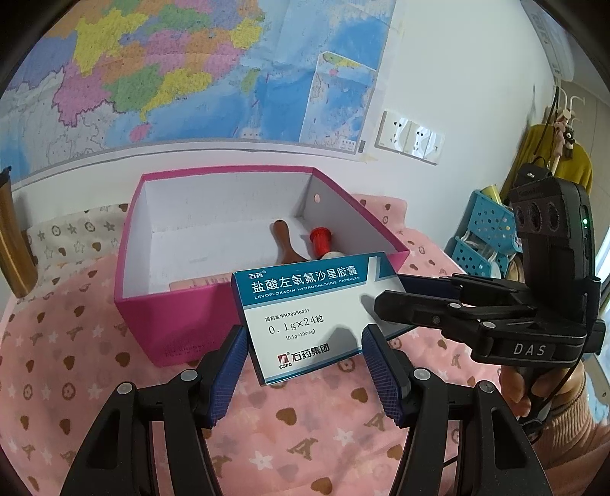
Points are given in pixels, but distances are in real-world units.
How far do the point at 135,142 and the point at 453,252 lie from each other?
1095 mm

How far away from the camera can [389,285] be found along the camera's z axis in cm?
16.1

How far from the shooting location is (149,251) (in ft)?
0.930

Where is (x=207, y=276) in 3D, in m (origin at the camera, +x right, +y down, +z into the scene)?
(-0.130, 0.011, 0.292)

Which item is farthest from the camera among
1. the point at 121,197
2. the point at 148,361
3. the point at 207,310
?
the point at 121,197

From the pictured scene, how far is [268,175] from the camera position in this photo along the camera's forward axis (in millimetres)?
362

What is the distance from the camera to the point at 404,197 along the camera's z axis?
57.9 centimetres

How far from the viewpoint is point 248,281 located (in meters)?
0.128

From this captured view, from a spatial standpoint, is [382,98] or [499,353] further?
[382,98]

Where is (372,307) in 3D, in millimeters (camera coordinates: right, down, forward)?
(42, 25, 146)

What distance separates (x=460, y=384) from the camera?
0.233 m

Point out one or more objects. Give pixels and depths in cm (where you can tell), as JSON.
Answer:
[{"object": "multicoloured wall map", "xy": [172, 76]}, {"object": "rounded handle", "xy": [284, 239], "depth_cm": 36.8}]

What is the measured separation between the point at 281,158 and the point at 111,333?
378 mm

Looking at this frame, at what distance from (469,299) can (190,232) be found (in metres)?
0.384

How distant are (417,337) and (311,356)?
0.235 m

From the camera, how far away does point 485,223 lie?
2.300 ft

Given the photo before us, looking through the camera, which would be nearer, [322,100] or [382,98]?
[322,100]

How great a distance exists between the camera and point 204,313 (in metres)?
0.166
